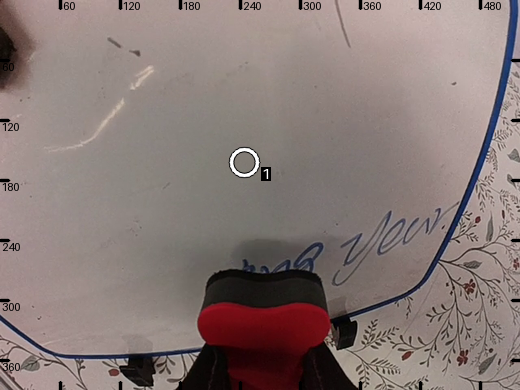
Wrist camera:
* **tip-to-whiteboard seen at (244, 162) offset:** left 0.7 cm, up 6.0 cm, forward 1.7 cm
